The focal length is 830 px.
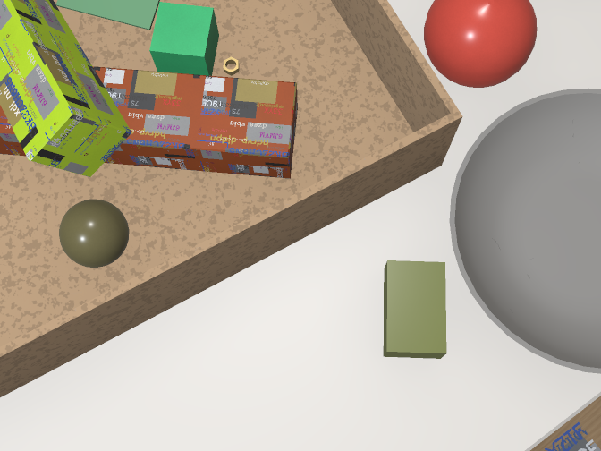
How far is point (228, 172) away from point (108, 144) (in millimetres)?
81

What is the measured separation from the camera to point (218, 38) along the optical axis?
53.7 cm

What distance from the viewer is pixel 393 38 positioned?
0.469 m

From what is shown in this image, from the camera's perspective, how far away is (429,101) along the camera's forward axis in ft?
1.523

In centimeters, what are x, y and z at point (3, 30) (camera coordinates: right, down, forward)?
(-16.7, -10.9, 46.2)

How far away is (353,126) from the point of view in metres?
0.519

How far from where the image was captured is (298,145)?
51.6 cm

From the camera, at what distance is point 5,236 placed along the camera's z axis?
19.76 inches

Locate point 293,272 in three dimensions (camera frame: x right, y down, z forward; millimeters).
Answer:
(-4, 28, 497)

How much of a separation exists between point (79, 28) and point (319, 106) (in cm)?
16.7

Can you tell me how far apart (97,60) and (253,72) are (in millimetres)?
102

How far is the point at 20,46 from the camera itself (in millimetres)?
453

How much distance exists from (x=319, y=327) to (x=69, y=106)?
0.618 feet

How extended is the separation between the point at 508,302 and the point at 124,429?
0.231 metres

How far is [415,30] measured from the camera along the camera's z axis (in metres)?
0.541

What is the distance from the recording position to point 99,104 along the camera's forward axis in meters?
0.456

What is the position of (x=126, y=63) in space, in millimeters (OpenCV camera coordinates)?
(-112, -104, 533)

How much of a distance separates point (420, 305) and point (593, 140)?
15.2 centimetres
